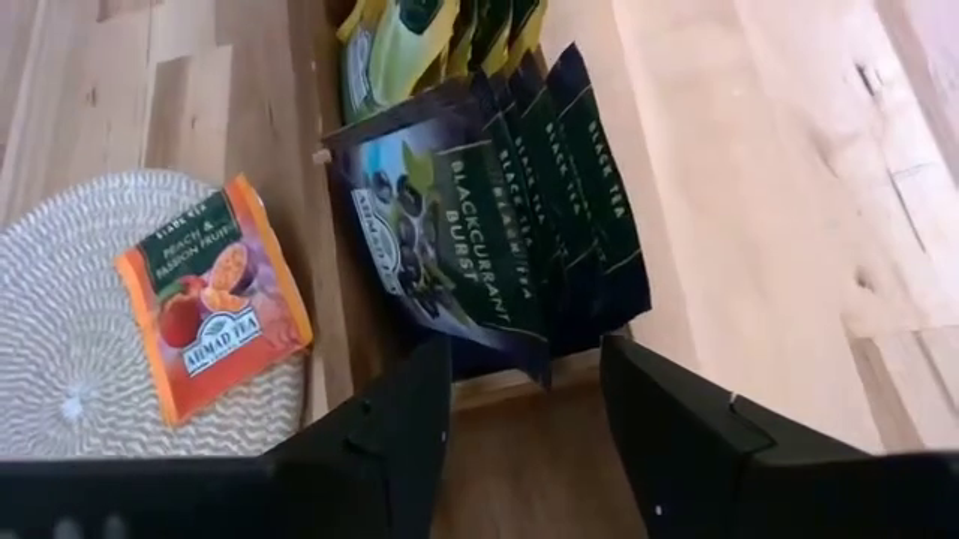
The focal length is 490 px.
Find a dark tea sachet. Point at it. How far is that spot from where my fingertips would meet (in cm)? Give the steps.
Where the fingertips would meet: pixel (532, 353), depth ~ 10.9 cm
Dark tea sachet: pixel (541, 129), depth ~ 11.5 cm
Forward = object depth - fingertip depth = 11.5 - 10.9 = 0.6 cm
Right of the fingertips ~ 0.3 cm
Down from the fingertips ~ -5.2 cm
Straight-line distance = sqrt(forward**2 + right**2 + down**2) = sqrt(0.6**2 + 0.3**2 + (-5.2)**2) = 5.2 cm
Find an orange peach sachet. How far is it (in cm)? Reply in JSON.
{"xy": [204, 271], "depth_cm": 18.7}
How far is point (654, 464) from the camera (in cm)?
8.0
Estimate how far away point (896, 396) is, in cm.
13.8
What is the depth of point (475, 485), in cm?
15.3
